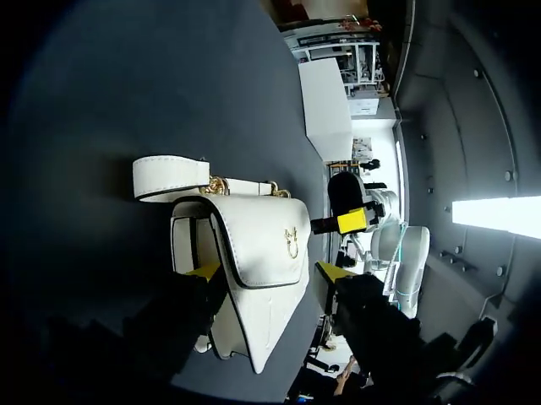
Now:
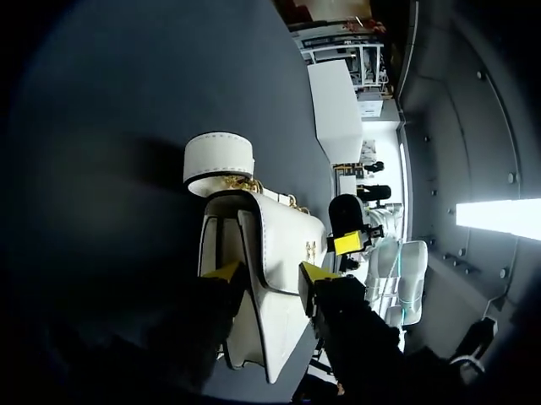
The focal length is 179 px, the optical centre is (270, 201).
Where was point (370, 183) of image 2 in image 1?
[366, 181]
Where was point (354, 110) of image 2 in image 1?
[344, 108]
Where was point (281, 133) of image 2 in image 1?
[265, 133]
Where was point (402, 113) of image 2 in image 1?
[399, 111]
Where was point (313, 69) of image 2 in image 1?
[304, 68]
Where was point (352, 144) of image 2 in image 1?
[342, 142]
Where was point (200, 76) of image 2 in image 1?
[178, 83]
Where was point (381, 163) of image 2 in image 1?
[377, 160]
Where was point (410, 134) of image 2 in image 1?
[407, 132]
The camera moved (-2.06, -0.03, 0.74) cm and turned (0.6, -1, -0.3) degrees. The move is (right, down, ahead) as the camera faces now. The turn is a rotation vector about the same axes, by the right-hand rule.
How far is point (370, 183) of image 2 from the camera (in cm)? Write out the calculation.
In image 1: (366, 181)
Lens distortion: too large to triangulate
Depth ≈ 477.4 cm
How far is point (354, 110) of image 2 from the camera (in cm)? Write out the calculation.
In image 1: (344, 108)
Lens distortion: too large to triangulate
Depth ≈ 46.4 cm
